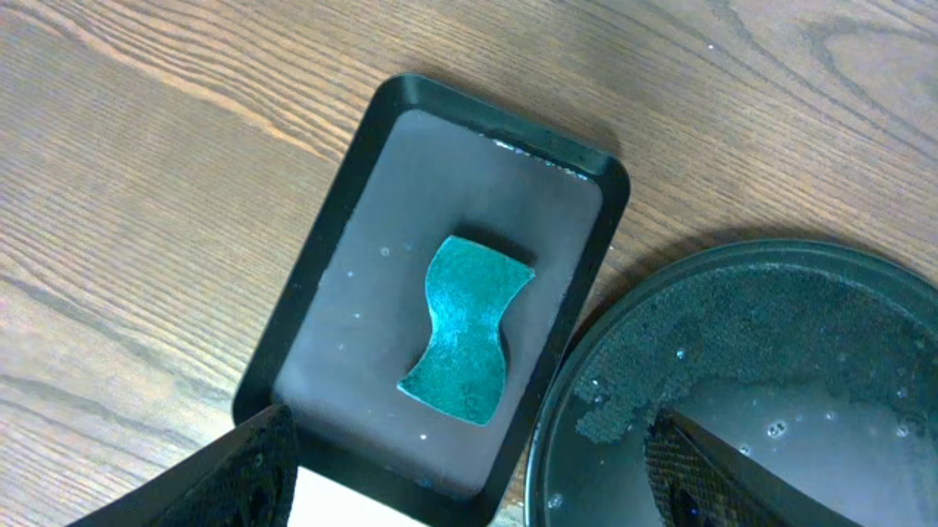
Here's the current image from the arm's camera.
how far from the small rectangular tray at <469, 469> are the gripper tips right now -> 10.7 inches
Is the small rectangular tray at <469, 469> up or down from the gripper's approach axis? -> down
